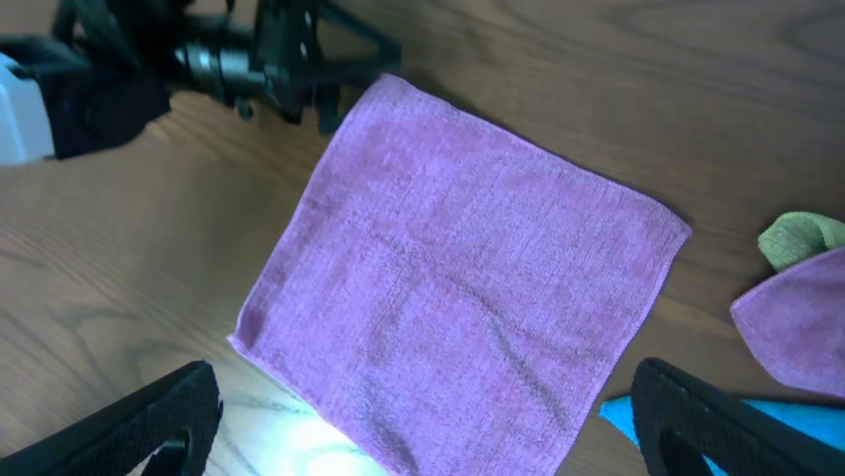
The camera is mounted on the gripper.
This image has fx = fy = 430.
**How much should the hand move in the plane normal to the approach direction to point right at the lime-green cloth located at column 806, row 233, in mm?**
Shift 271 mm right and 51 mm down.

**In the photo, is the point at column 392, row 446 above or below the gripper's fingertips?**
In the photo, the point at column 392, row 446 is below the gripper's fingertips.

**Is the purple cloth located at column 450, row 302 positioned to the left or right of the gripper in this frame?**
Right, as far as I can tell.

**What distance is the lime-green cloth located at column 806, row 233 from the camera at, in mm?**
298 mm from the camera.

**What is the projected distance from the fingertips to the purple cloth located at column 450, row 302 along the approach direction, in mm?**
232 mm in the pointing direction.

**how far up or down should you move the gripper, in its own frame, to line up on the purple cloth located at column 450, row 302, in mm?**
You'd move 128 mm down.

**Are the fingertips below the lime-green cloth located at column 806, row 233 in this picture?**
Yes.

